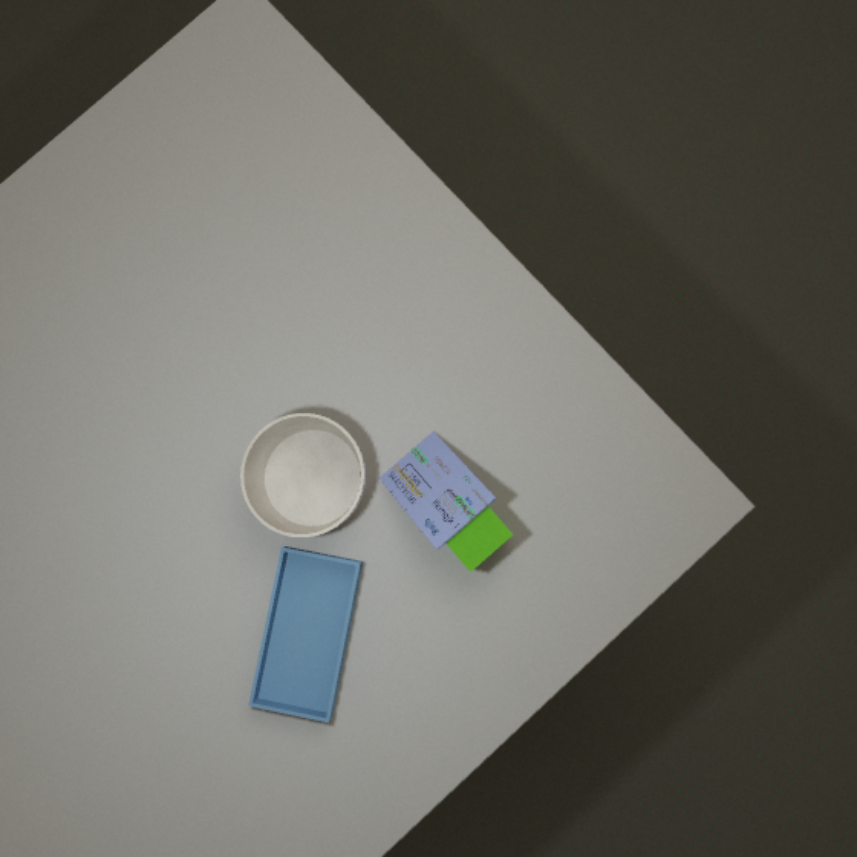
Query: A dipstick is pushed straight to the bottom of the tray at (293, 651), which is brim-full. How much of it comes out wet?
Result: approx. 29 mm
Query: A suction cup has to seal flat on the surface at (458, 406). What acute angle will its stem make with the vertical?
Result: approx. 0 deg
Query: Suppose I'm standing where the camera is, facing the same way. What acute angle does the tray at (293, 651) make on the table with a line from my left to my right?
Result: approx. 79 deg
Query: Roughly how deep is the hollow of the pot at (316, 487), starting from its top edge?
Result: approx. 73 mm
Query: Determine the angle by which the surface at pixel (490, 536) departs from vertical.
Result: approx. 90 deg
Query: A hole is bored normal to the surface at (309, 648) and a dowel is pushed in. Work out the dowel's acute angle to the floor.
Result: approx. 90 deg
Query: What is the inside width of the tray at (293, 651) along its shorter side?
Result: approx. 101 mm
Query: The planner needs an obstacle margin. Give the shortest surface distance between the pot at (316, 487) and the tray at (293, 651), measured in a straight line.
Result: approx. 23 mm
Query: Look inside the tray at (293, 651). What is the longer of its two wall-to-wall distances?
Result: approx. 205 mm
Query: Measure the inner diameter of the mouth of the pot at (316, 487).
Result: approx. 156 mm
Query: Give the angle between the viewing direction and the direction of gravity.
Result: approx. 7 deg
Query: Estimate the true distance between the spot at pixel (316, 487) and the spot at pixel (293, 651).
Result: approx. 228 mm
